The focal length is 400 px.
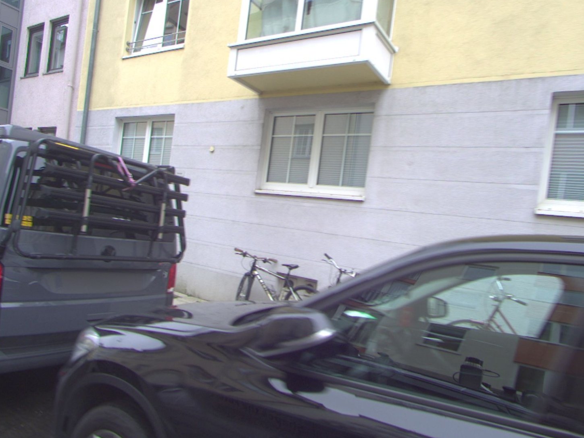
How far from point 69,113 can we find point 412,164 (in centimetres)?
829

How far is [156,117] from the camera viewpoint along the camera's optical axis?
811 centimetres

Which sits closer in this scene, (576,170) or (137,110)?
(576,170)

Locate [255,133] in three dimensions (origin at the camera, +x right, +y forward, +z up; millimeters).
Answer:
(-575, 6505, 1320)

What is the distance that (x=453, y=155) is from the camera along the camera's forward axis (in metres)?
4.79

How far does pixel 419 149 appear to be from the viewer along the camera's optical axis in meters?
5.03

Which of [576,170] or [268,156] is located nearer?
[576,170]

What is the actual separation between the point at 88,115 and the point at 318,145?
5.92 m

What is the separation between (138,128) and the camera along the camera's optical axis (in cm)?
854

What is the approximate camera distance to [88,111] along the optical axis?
9.11 metres

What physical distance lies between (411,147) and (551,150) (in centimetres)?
154

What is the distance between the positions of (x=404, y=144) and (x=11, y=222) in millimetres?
4256

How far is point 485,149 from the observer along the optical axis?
4628mm

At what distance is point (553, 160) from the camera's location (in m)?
4.33

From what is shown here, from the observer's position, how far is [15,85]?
11.3 m

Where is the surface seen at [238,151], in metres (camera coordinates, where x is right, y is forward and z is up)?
(-0.88, 6.68, 1.08)

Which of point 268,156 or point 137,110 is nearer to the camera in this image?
point 268,156

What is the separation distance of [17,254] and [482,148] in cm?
463

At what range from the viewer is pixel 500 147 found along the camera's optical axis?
4533 millimetres

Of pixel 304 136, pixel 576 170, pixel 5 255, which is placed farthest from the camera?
pixel 304 136

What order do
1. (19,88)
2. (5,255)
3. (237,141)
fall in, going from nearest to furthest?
(5,255)
(237,141)
(19,88)

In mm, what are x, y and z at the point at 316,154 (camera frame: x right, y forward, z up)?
(378, 6001, 933)

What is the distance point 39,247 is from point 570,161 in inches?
202
